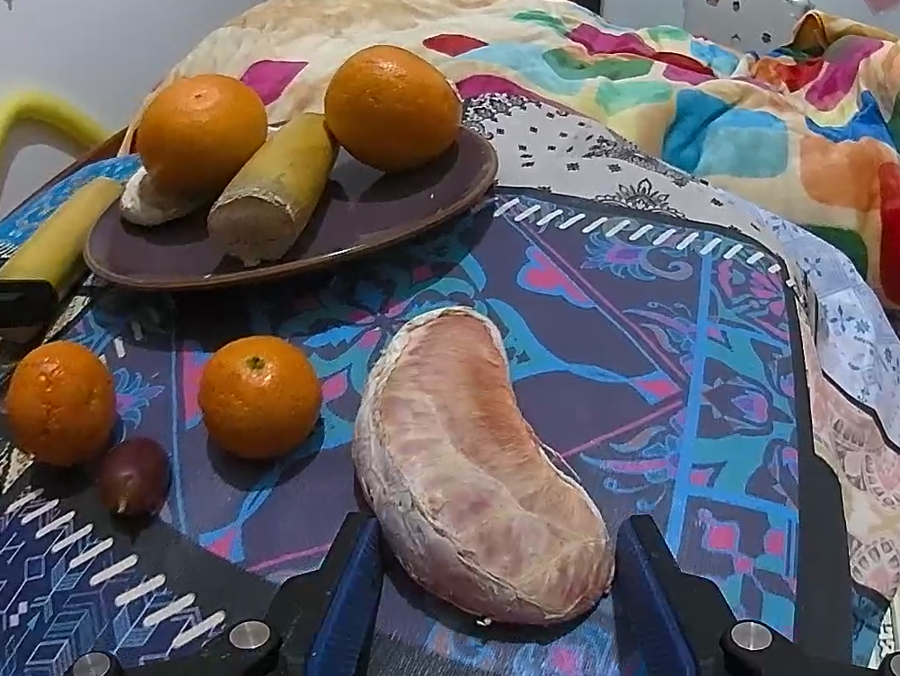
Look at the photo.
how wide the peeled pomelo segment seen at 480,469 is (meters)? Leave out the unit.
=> 0.039
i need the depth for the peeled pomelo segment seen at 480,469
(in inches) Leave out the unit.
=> 4.5
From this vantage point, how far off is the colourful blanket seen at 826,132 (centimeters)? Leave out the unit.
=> 45.0
